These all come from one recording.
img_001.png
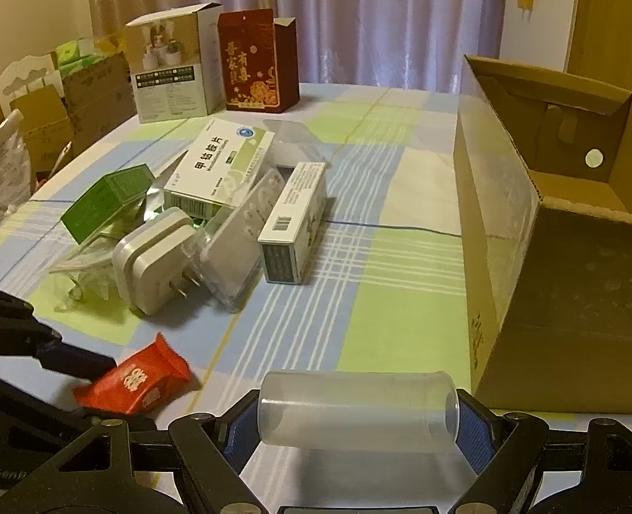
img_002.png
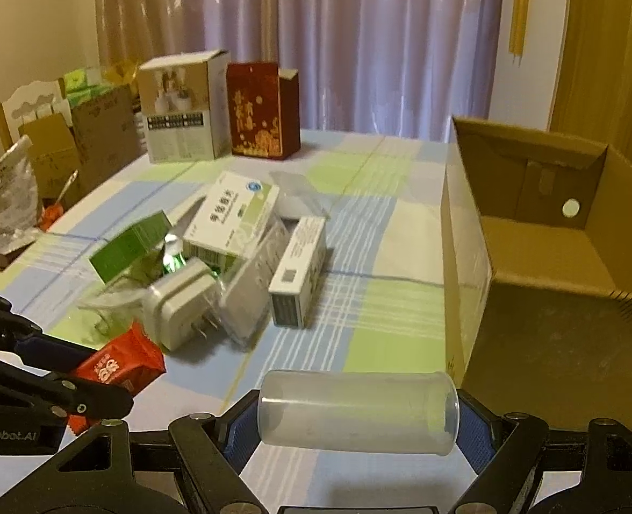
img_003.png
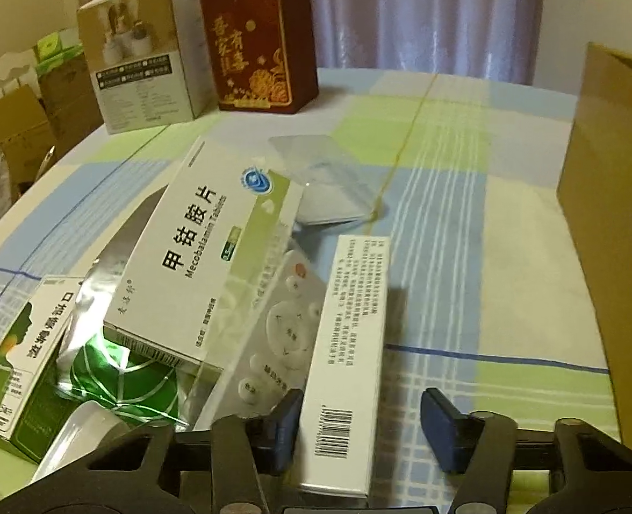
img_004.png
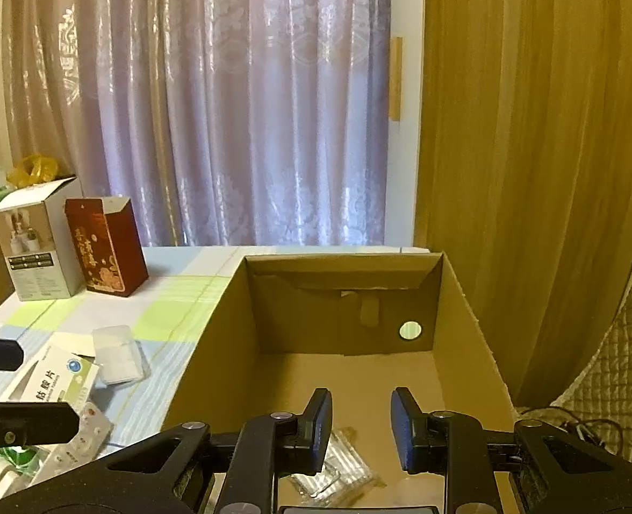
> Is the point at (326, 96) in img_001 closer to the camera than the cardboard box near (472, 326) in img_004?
no
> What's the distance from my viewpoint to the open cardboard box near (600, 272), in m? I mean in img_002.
approximately 0.387 m
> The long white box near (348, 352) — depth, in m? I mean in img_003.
approximately 0.149 m
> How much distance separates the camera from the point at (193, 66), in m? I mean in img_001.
approximately 0.568 m
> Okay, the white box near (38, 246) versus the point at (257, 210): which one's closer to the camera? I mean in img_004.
the white box near (38, 246)
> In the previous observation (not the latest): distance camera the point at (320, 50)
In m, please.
approximately 1.304 m
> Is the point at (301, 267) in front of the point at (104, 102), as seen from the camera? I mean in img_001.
yes
